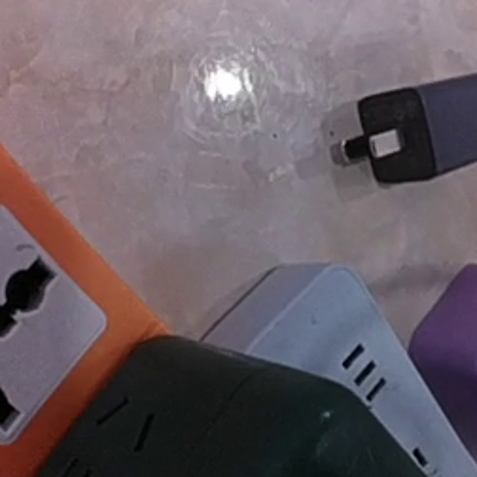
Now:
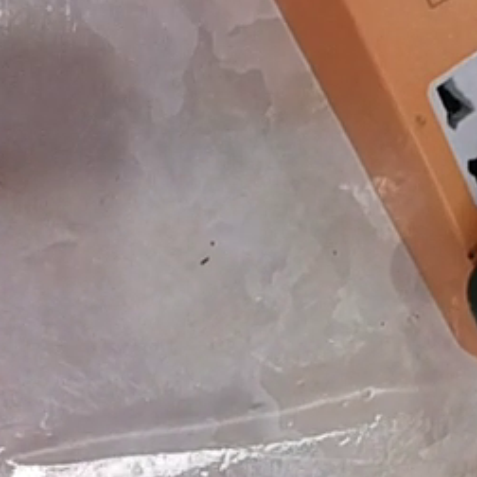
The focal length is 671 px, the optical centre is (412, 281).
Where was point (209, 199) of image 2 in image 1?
out of view
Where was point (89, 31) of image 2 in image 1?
out of view
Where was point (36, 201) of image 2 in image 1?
out of view
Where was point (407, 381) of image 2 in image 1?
out of view
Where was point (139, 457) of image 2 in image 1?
out of view
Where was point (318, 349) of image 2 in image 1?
out of view
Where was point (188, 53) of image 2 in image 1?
out of view
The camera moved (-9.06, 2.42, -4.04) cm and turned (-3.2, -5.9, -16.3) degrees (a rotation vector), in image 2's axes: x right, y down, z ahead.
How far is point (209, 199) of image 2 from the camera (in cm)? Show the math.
Same point in image 1: out of view, so can't triangulate
Depth ≈ 14.8 cm
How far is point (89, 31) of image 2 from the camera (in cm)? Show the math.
Same point in image 1: out of view, so can't triangulate
Depth ≈ 12.1 cm
